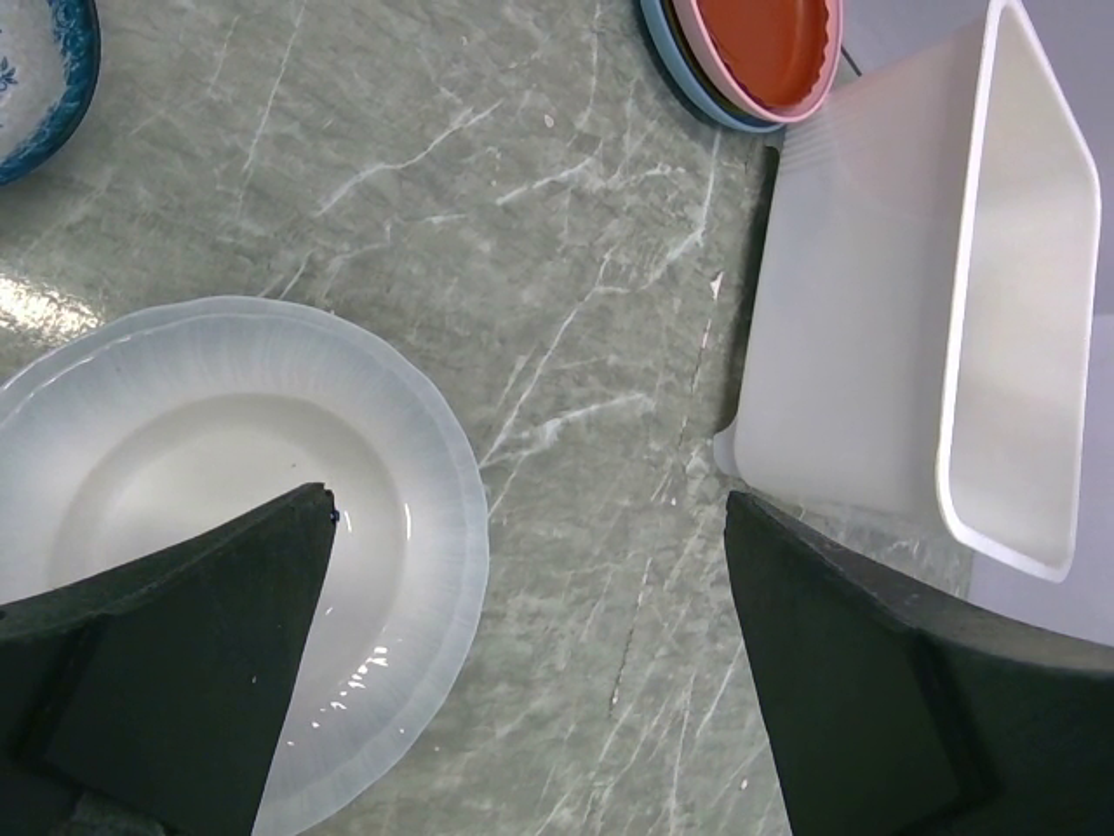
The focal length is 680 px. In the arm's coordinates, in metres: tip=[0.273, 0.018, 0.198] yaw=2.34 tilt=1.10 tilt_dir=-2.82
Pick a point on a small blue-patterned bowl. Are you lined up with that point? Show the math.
Small blue-patterned bowl: at (47, 35)
Spot straight below the gripper: (258, 477)
Offset right in the picture ≈ -0.082 m
Offset up in the picture ≈ 0.146 m
Picture right, in the arm's axes = (cos(yaw), sin(yaw)) = (cos(2.34), sin(2.34)) = (-0.696, 0.718)
Picture up, in the arm's axes = (-sin(yaw), cos(yaw)) = (-0.718, -0.696)
Move = offset right * picture right + offset up * picture up = -0.082 * (-0.696, 0.718) + 0.146 * (-0.718, -0.696) = (-0.048, -0.160) m
Goal = tip + move = (0.273, 0.018) + (-0.048, -0.160) = (0.225, -0.142) m
Length of the move = sqrt((-0.048)^2 + (-0.160)^2) = 0.167 m
Lined up (within 0.02 m)? 0.167 >= 0.02, so no
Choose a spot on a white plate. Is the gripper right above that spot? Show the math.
White plate: at (180, 417)
Spot straight below the gripper: (258, 477)
Offset right in the picture ≈ -0.038 m
Offset up in the picture ≈ 0.023 m
Picture right, in the arm's axes = (cos(yaw), sin(yaw)) = (cos(2.34), sin(2.34)) = (-0.696, 0.718)
Picture up, in the arm's axes = (-sin(yaw), cos(yaw)) = (-0.718, -0.696)
Move = offset right * picture right + offset up * picture up = -0.038 * (-0.696, 0.718) + 0.023 * (-0.718, -0.696) = (0.010, -0.043) m
Goal = tip + move = (0.273, 0.018) + (0.010, -0.043) = (0.283, -0.025) m
Length of the move = sqrt(0.010^2 + (-0.043)^2) = 0.044 m
Lined up (within 0.02 m)? 0.044 >= 0.02, so no
